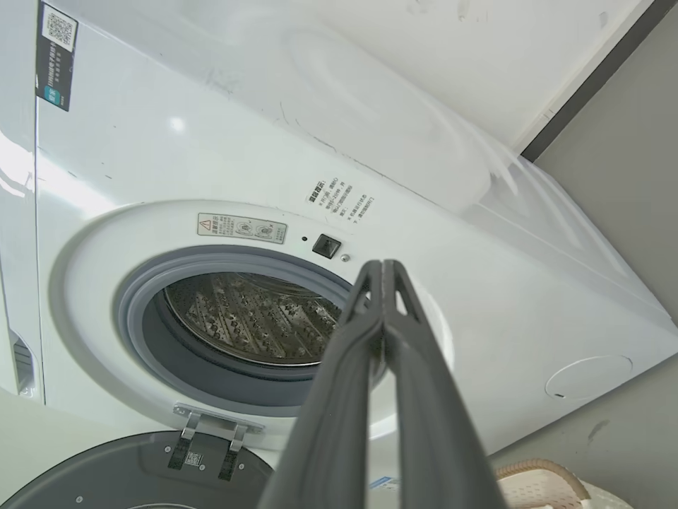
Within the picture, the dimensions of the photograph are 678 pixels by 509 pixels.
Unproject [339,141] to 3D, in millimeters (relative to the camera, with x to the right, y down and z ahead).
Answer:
(0, -91, 279)

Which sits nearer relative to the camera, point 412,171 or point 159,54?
point 159,54

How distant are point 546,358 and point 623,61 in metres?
0.72

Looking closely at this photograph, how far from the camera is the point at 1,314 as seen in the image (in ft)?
1.43

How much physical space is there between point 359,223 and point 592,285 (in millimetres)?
263

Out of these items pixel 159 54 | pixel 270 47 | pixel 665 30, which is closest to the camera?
pixel 159 54

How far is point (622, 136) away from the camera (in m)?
0.62

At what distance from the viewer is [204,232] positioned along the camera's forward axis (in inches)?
13.63

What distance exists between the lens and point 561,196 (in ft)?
2.10

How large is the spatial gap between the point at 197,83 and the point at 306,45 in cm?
26.5

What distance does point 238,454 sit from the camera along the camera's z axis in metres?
0.57

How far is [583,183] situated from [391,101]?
1.604 feet

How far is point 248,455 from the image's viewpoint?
1.880 feet

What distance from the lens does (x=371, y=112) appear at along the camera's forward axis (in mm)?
379

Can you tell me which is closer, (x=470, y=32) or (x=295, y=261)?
(x=295, y=261)

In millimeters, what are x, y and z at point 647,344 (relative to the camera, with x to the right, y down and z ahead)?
(376, 111, 380)

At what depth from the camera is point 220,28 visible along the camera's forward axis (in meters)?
0.33

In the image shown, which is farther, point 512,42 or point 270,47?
point 512,42

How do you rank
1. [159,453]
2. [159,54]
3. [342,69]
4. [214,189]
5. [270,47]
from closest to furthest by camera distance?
[159,54] → [214,189] → [270,47] → [342,69] → [159,453]

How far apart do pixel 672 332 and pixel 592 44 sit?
636 mm

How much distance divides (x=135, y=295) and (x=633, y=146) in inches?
32.96

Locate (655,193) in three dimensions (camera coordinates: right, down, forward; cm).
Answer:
(52.8, -10.3, 51.8)

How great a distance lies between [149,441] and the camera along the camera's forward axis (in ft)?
1.76
